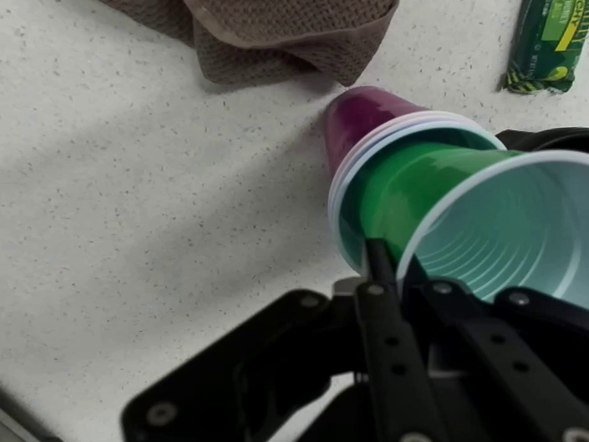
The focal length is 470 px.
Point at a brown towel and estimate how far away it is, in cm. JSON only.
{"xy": [263, 37], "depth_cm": 25.1}
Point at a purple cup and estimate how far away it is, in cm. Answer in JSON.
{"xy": [365, 106], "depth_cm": 26.6}
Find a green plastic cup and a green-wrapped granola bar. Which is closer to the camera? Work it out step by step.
Green plastic cup: pixel (509, 219), depth ≈ 22.1 cm
Green-wrapped granola bar: pixel (554, 23), depth ≈ 29.7 cm
Depths: 22.1 < 29.7
Closer to the camera: green plastic cup
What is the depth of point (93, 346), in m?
0.417
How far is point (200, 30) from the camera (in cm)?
25.5
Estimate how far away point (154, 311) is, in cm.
40.6
